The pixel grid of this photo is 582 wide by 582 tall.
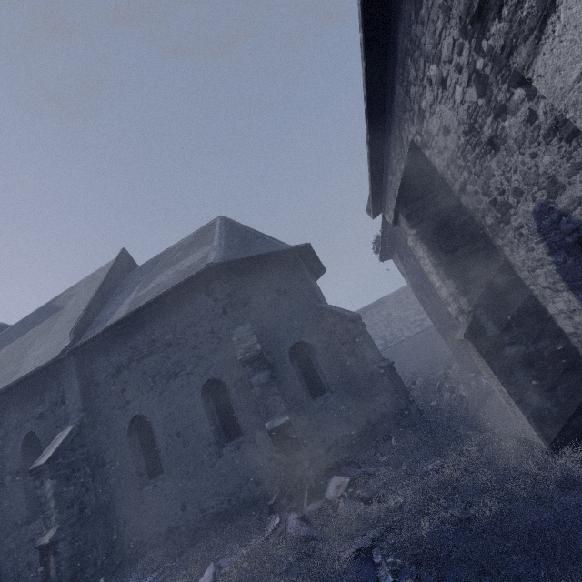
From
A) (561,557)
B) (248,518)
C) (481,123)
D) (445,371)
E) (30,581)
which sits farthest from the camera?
(445,371)

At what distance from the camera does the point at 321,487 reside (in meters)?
6.43

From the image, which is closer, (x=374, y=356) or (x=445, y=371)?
(x=374, y=356)

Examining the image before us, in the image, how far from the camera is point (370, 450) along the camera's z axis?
857cm

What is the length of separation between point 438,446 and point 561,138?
6.22 meters

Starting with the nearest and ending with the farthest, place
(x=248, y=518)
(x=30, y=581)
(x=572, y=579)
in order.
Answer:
(x=572, y=579) → (x=248, y=518) → (x=30, y=581)

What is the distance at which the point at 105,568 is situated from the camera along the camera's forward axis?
8.10 meters

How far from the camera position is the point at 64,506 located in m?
7.97

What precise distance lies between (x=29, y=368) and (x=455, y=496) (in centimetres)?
1349

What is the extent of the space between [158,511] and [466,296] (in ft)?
33.2

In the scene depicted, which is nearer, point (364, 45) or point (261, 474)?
point (364, 45)

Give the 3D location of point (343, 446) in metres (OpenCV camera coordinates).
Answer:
(1.54, 4.55, 8.55)

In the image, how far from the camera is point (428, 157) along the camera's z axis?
5.44 meters

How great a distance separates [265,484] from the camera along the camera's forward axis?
7938 millimetres

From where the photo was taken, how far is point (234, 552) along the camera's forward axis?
6465mm

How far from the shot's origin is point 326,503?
5.80 meters

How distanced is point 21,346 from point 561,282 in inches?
740

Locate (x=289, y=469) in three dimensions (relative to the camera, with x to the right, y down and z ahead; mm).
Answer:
(-32, 4138, 6738)

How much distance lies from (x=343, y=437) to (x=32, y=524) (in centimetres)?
1030

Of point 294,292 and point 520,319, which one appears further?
point 294,292

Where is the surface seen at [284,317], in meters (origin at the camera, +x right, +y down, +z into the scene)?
(-0.23, 0.91, 9.89)

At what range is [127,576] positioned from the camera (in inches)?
315

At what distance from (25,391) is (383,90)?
1454 centimetres
